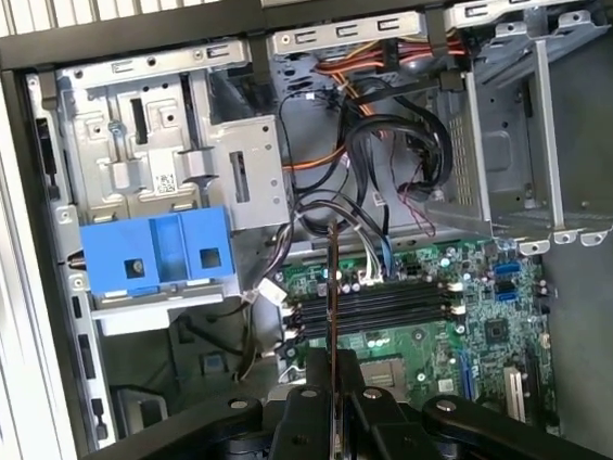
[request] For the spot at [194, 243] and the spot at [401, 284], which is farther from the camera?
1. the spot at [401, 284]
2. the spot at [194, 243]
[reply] 1
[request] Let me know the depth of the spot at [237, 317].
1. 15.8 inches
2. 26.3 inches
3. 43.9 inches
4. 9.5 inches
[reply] 1
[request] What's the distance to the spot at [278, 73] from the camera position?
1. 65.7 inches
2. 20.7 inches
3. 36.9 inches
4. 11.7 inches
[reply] 4
